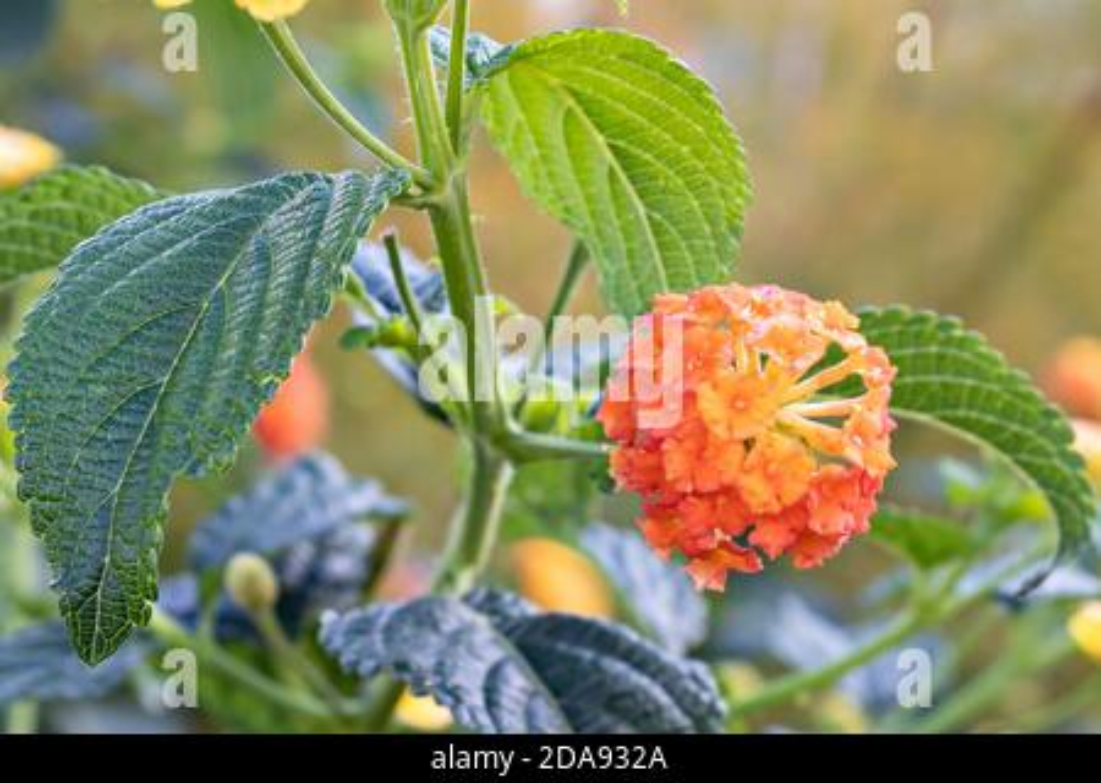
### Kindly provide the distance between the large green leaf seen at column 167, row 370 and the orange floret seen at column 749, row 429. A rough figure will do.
0.07 metres

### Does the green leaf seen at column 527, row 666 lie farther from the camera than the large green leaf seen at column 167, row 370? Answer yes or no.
Yes

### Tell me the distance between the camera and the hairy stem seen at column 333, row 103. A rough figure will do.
0.32 metres

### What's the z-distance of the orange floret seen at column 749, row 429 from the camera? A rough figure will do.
0.31 metres

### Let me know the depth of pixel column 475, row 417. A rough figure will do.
0.35 metres

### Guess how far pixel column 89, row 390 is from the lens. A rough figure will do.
0.29 metres

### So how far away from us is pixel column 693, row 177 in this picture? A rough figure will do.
0.34 metres

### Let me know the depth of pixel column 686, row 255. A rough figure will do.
0.34 metres

